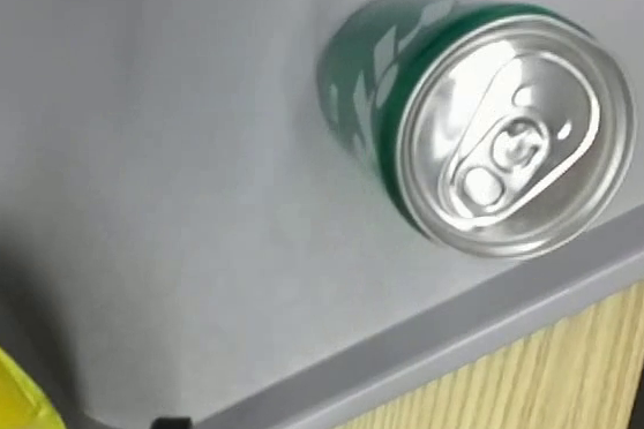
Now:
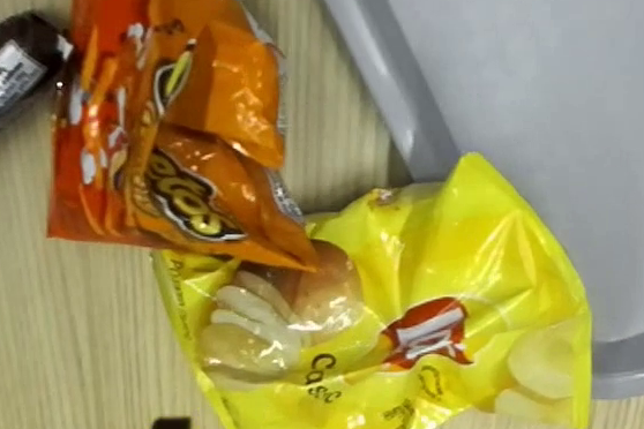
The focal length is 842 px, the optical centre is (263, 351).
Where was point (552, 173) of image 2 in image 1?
[60, 252]
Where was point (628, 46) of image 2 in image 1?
[119, 118]
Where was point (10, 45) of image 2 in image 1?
out of view
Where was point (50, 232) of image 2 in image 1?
out of view
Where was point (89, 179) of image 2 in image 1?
out of view
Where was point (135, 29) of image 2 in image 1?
out of view
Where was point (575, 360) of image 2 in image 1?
out of view
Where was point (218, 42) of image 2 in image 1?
out of view
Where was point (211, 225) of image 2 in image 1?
out of view
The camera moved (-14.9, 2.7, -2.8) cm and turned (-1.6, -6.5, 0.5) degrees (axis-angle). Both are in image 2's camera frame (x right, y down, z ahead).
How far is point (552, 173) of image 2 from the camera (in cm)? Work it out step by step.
Match in image 1: (60, 252)
Lens distortion: small
Corrected for the turn = (60, 252) rotated by (1.6, 6.5, -0.5) degrees = (157, 232)
Disparity in x = 157 - 552 = -395 px
Pixels from centre = 157 - 263 = -106 px
Depth = (focal length × move right - pixels from centre × move ahead) / disparity = (842 × (-14.9) - (-106) × (-2.8)) / (-395) = (-12545.8 - 296.8) / (-395) = -12842.6 / (-395) = 32.5 cm
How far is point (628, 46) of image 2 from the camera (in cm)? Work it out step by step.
Match in image 1: (119, 118)
Lens distortion: small
Corrected for the turn = (119, 118) rotated by (1.6, 6.5, -0.5) degrees = (213, 97)
Disparity in x = 213 - 628 = -415 px
Pixels from centre = 213 - 263 = -50 px
Depth = (focal length × move right - pixels from centre × move ahead) / disparity = (842 × (-14.9) - (-50) × (-2.8)) / (-415) = (-12545.8 - 140) / (-415) = -12685.8 / (-415) = 30.6 cm
